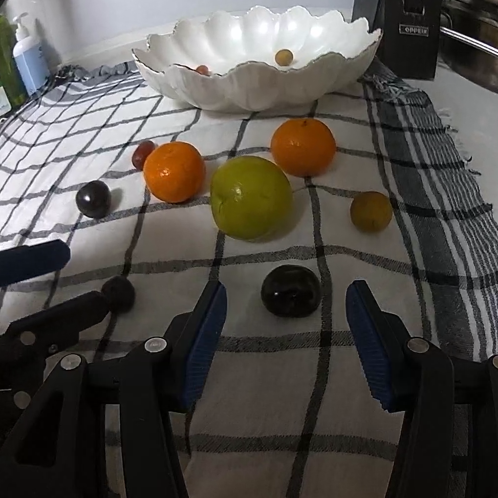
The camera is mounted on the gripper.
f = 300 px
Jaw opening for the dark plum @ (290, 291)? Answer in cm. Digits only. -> 3
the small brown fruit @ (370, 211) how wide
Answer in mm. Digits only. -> 26
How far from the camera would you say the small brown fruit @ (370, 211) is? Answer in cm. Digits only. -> 17
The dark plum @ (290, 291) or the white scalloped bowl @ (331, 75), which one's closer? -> dark plum
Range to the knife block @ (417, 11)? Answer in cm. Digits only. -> 29
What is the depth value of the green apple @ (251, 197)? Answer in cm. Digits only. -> 15
